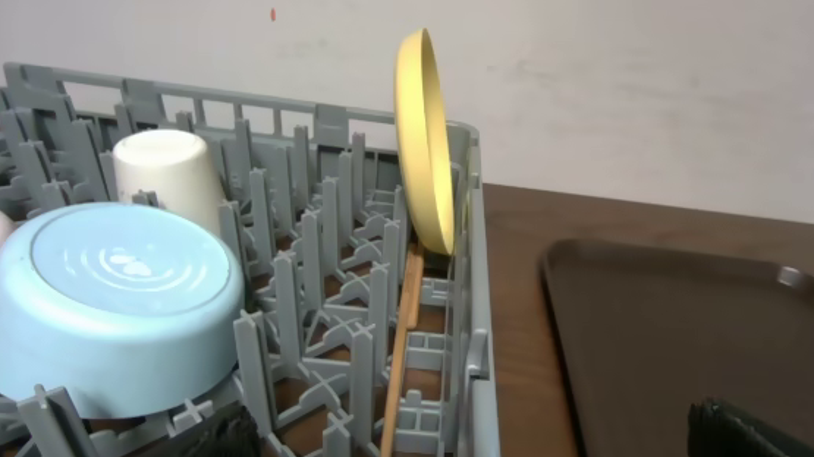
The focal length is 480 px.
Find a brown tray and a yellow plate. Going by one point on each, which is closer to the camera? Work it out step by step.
Brown tray: pixel (687, 325), depth: about 41.5 cm
Yellow plate: pixel (420, 104), depth: about 31.6 cm
Depths: 31.6 < 41.5
Answer: yellow plate
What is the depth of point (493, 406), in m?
0.19
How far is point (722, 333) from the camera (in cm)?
41.1
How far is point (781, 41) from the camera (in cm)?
53.3
